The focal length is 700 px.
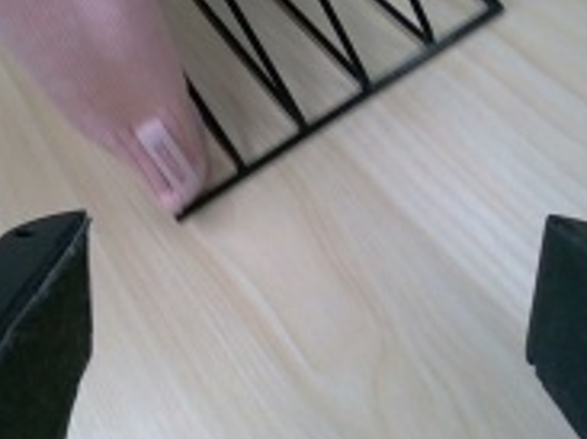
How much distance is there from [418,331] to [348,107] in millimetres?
101

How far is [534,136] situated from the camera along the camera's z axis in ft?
0.85

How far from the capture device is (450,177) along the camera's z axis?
0.849ft

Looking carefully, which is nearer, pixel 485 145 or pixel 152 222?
pixel 485 145

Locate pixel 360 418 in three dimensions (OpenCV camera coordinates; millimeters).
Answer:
(21, 63, 224)

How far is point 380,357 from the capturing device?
0.23m

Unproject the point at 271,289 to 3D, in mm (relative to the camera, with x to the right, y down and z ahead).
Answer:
(-9, 26, 257)

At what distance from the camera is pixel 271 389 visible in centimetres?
23.7

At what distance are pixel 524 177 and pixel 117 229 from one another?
163 mm

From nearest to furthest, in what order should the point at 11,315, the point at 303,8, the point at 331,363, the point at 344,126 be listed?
the point at 11,315, the point at 331,363, the point at 344,126, the point at 303,8

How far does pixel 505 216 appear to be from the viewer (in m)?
0.24

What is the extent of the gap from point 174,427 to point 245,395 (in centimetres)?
2.7

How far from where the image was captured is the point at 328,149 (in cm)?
28.2

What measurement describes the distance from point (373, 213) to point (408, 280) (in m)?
0.03

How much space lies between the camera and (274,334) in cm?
24.7

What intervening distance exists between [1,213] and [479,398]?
227 millimetres

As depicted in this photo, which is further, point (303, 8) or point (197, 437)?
point (303, 8)

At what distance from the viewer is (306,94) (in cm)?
30.2

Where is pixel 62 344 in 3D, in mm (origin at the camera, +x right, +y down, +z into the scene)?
(-29, 16, 85)

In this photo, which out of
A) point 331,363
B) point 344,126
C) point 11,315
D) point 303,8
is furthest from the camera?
point 303,8

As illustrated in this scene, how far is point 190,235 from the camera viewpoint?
280 mm

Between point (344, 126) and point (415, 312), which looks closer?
point (415, 312)

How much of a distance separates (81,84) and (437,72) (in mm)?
142
